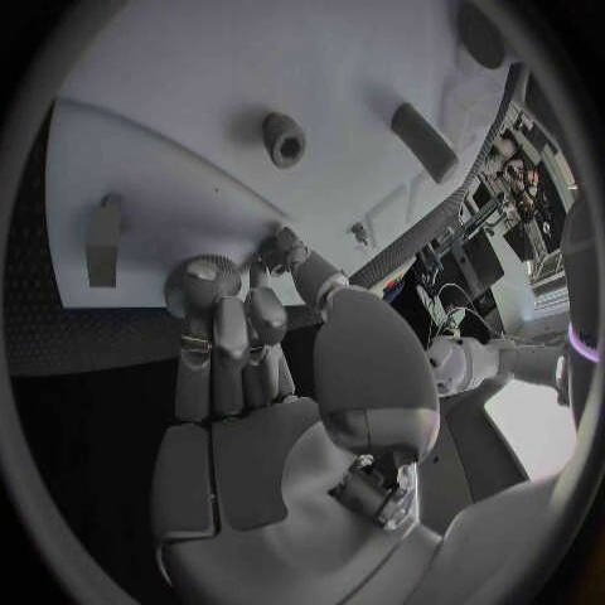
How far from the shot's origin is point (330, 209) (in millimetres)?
127

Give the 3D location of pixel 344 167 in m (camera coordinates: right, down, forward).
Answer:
(0.029, -0.066, 0.090)

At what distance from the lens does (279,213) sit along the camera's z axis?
4.27 inches

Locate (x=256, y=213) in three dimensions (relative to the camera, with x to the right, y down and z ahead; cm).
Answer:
(-2.6, -4.4, 9.9)

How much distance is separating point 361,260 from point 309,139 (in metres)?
0.245

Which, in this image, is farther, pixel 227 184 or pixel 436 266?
pixel 436 266

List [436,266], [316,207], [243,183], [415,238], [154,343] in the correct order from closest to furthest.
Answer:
[243,183] → [316,207] → [154,343] → [415,238] → [436,266]

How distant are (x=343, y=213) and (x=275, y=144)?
0.112 meters

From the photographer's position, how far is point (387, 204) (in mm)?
151

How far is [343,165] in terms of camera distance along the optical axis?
0.291 feet

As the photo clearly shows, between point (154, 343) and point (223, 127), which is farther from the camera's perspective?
point (154, 343)

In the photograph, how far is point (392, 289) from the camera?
5.560ft

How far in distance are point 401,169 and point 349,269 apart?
18.6 cm

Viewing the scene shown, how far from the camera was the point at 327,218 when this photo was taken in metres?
0.137

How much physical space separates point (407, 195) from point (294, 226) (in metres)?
0.141

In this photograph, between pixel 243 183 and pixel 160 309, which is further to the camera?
pixel 160 309

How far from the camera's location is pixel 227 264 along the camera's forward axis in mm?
116

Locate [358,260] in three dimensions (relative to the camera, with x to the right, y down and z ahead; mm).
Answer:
(105, -57, 279)

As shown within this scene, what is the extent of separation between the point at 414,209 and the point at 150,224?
291 millimetres

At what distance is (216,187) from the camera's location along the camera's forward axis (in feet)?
0.232

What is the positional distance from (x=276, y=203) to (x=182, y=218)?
5.1cm

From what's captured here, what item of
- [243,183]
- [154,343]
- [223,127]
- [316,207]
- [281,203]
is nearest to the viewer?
[223,127]

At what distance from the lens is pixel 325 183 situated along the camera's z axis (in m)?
0.097
